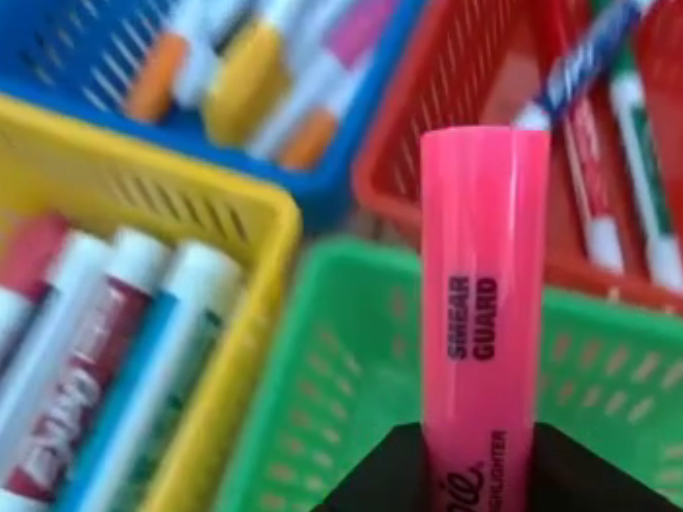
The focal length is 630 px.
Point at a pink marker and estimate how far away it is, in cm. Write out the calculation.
Pixel: (483, 162)
Opposite edges: (423, 408), (534, 408)
Size in pixels = 534 - 423 = 111 px
Physical size ~ 1.6 cm
Depth = focal length * physical size / size in pixels = 630 * 1.6 / 111 = 9.1 cm
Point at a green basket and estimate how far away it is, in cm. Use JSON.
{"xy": [670, 390], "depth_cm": 15.8}
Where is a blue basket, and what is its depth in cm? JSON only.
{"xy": [41, 45], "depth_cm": 18.9}
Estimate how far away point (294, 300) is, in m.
0.144
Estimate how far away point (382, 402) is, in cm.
19.3
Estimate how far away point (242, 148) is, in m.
0.205
